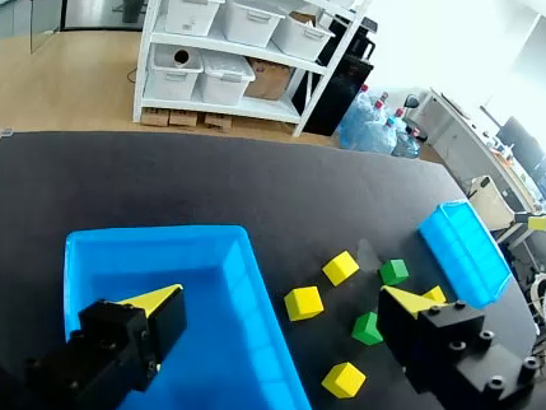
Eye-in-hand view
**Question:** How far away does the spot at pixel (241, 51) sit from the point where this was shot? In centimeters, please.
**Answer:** 124.8 cm

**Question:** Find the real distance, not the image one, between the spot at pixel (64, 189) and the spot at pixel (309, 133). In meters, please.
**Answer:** 1.879 m

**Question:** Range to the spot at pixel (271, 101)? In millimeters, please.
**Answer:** 1771 mm

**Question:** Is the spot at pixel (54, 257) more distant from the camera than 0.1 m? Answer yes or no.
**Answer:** yes

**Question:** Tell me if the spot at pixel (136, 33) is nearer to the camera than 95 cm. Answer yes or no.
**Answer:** no

